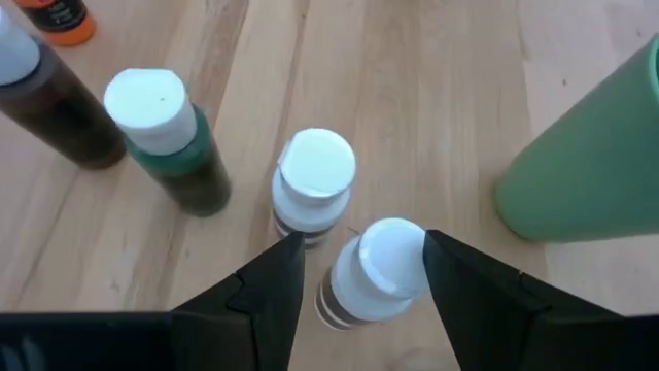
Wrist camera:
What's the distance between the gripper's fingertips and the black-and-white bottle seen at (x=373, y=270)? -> 12 millimetres.
